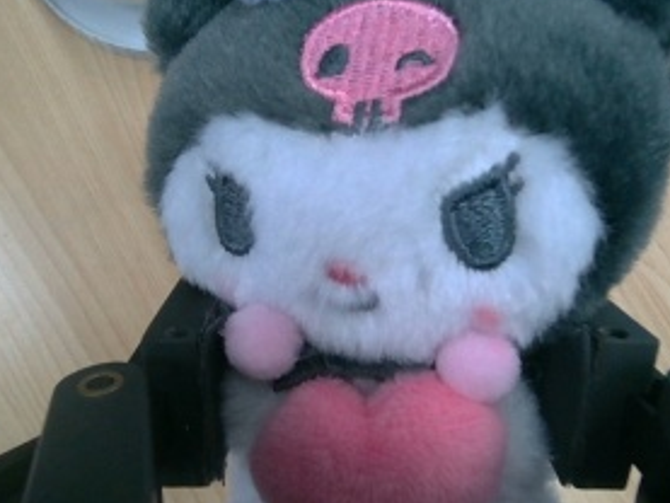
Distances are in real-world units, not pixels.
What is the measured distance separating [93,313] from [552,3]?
1.030ft

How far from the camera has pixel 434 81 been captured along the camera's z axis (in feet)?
0.214

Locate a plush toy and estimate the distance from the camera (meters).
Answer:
[383, 230], 0.068 meters

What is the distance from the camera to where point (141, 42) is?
31.4 cm

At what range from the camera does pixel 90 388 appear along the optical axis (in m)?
0.068

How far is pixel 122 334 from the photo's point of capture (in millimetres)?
318

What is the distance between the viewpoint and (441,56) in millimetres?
65

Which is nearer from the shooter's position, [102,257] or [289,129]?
[289,129]

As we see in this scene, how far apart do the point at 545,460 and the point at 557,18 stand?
6.1cm

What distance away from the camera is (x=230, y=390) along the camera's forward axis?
0.081 meters

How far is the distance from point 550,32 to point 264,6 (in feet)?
0.119

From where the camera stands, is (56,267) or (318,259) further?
(56,267)

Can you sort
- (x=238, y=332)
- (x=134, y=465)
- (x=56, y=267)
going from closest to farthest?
1. (x=134, y=465)
2. (x=238, y=332)
3. (x=56, y=267)

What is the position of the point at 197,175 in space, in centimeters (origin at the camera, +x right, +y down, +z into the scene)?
(-1.9, -1.1, 7.3)

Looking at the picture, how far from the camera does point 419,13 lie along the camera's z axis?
6.5 centimetres

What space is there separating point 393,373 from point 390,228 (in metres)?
0.022

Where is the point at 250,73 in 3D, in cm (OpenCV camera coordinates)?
(-1.1, -2.3, 6.9)

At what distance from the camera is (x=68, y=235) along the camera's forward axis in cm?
31.7
